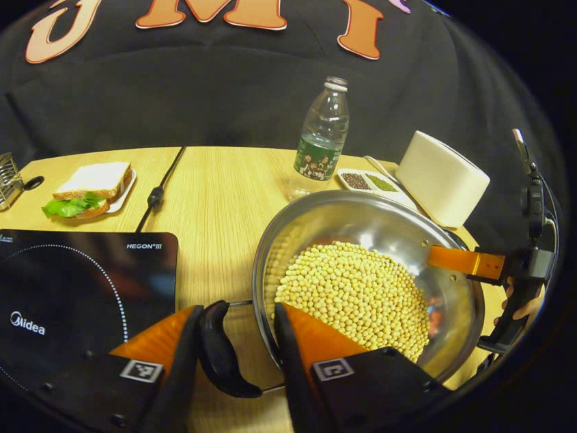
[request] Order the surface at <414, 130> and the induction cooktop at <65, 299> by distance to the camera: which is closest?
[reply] induction cooktop at <65, 299>
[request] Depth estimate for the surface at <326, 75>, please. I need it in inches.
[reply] 17
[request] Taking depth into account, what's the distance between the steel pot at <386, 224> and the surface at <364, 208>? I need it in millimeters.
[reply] 41
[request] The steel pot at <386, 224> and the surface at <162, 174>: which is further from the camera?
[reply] surface at <162, 174>
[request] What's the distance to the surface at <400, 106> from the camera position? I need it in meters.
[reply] 0.52
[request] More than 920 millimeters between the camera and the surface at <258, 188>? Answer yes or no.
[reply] no
